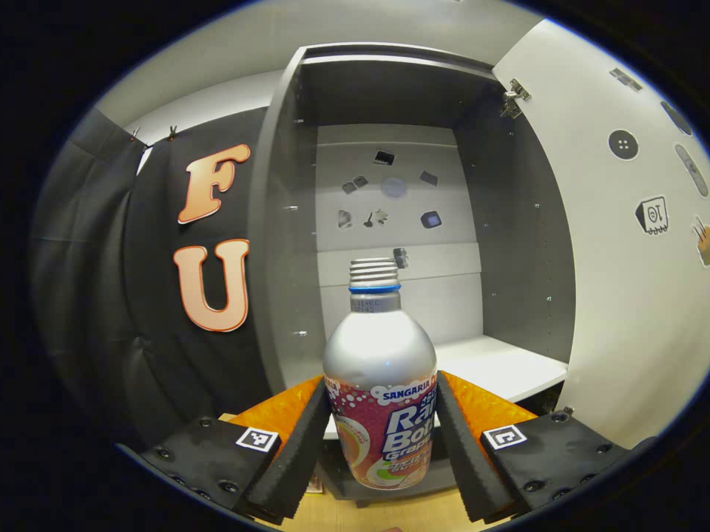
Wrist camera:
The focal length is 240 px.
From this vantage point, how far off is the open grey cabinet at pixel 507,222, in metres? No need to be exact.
0.37 metres.
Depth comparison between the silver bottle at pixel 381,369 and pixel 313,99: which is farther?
Probably pixel 313,99.
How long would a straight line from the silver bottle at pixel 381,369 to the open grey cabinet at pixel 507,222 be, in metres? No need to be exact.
It comes to 0.41 metres.
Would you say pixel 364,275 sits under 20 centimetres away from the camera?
yes
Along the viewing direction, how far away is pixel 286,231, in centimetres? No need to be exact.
Around 26 centimetres.
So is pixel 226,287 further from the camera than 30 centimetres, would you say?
yes
